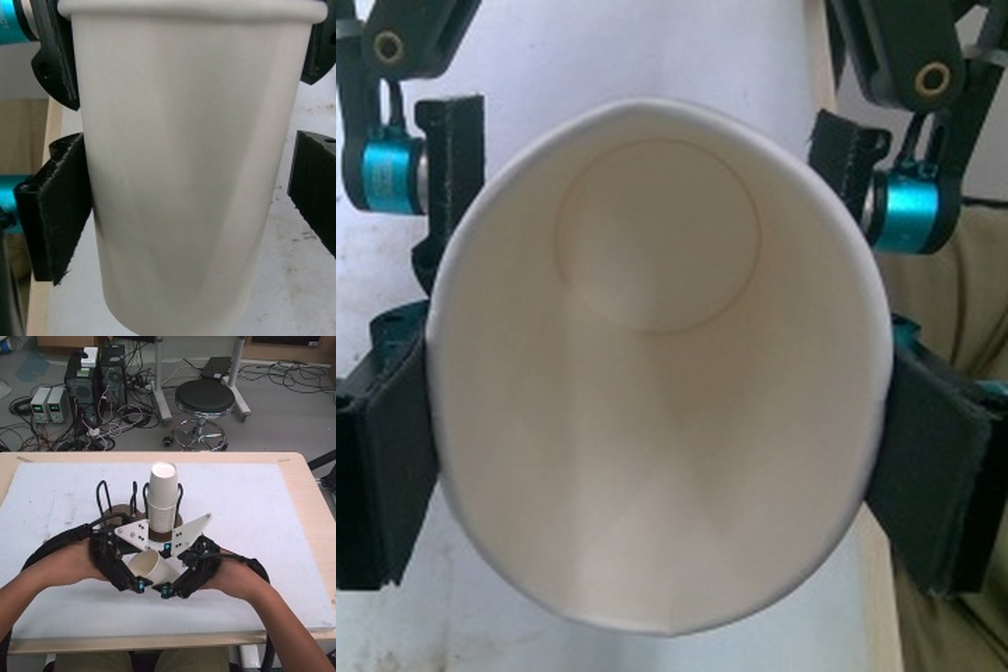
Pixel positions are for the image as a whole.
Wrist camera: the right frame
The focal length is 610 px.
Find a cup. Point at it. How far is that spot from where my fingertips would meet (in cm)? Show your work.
Where the fingertips would meet: pixel (634, 376), depth ≈ 11.4 cm
Cup: pixel (659, 379), depth ≈ 12.8 cm
Ahead = object depth - fingertip depth = 12.8 - 11.4 = 1.4 cm
Right of the fingertips ≈ 0.6 cm
Down from the fingertips ≈ 0.2 cm
Total distance = sqrt(ahead^2 + right^2 + down^2) = sqrt(1.4^2 + 0.6^2 + 0.2^2) = 1.5 cm
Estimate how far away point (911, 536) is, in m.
0.076
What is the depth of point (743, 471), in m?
0.101
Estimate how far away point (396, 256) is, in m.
0.242
